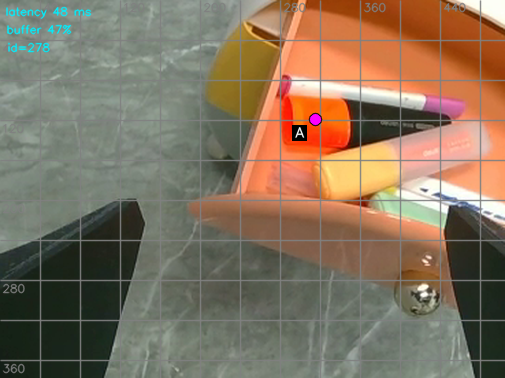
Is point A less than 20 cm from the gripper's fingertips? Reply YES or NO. YES.
